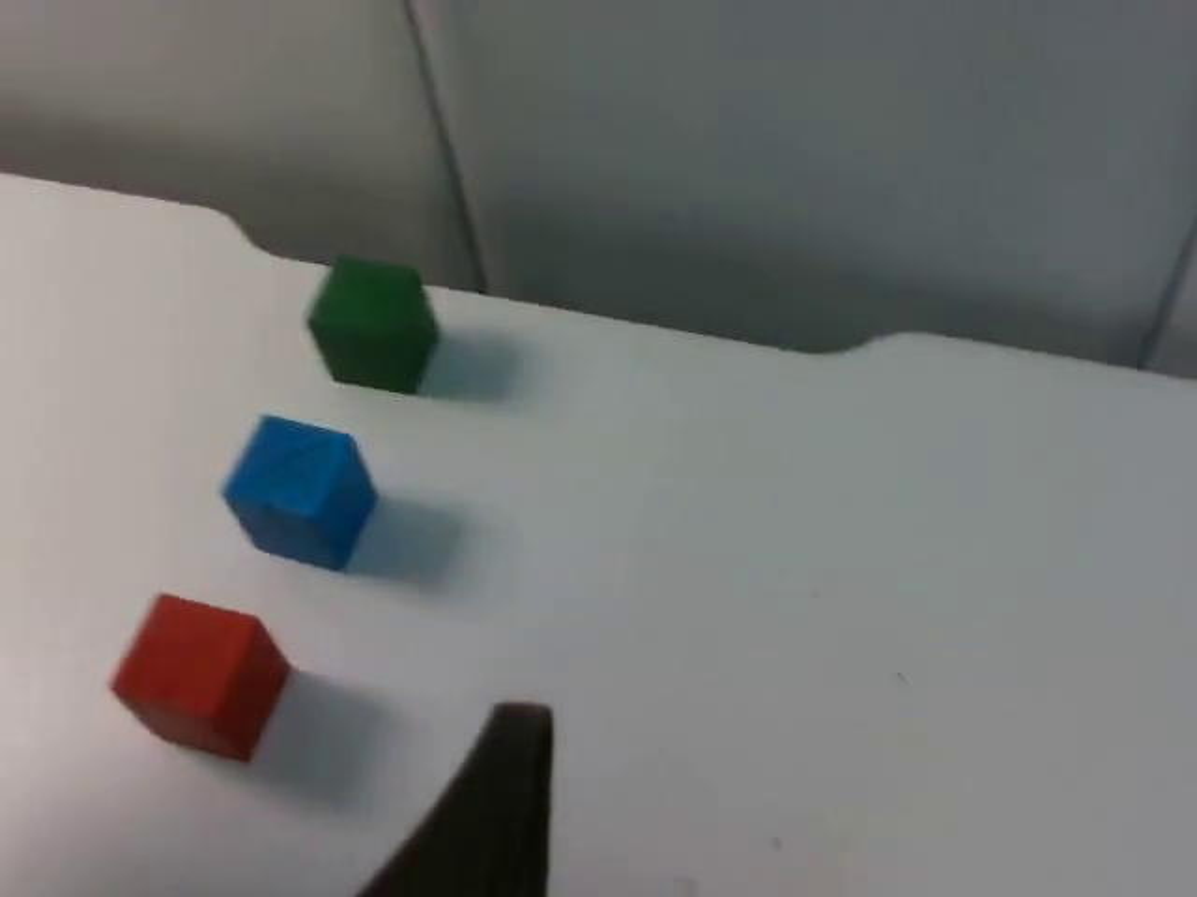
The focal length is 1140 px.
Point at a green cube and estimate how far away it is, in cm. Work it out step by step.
Location: (371, 322)
Edges: (311, 313), (436, 335)
Span in the image = √((436 − 311)² + (335 − 313)²) = 127 px
Actual span ≈ 7.3 cm
Distance from the camera = focal length × actual span / span in the image = 1140 × 7.3 / 127 = 65.5 cm
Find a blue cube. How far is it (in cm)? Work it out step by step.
Location: (302, 494)
Edges: (238, 462), (366, 520)
Span in the image = √((366 − 238)² + (520 − 462)²) = 141 px
Actual span ≈ 6.9 cm
Distance from the camera = focal length × actual span / span in the image = 1140 × 6.9 / 141 = 55.8 cm
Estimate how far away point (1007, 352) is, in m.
0.636
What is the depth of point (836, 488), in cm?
58.9
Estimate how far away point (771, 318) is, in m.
0.719
